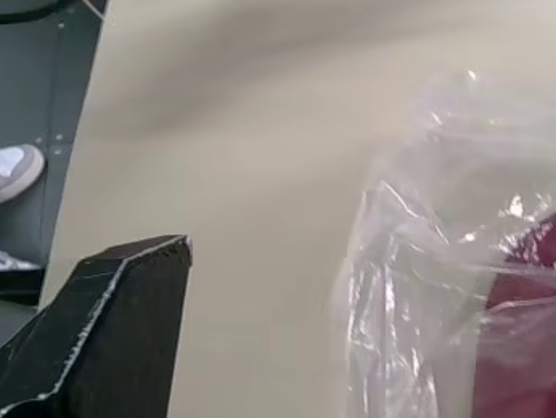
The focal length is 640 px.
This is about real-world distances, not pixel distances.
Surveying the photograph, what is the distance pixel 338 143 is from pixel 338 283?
0.079 meters

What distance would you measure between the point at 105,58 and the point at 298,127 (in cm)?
12.5

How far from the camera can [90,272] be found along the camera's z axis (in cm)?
7.8

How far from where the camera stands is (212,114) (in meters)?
0.334

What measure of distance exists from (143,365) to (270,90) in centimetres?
27.3

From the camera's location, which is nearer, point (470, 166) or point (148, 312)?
point (148, 312)

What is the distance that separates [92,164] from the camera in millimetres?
324

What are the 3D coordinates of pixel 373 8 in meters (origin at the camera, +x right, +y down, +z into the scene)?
(0.056, -0.117, 0.371)

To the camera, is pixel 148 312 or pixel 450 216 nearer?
pixel 148 312

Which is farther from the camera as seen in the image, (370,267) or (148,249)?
(370,267)

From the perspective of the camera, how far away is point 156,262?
0.087m

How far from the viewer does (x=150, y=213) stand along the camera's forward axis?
0.990 ft

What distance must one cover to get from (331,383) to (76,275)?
17.7 centimetres

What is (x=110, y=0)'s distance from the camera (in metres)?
0.399

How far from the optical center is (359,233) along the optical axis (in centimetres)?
27.7

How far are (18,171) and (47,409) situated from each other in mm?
1408

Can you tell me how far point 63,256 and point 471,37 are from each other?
24.0cm

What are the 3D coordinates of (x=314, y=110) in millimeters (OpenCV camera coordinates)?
(19, -50, 327)

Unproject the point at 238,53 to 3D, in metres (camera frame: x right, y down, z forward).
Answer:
(-0.021, -0.086, 0.360)

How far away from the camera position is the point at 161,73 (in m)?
0.358

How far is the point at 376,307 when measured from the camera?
10.02 inches
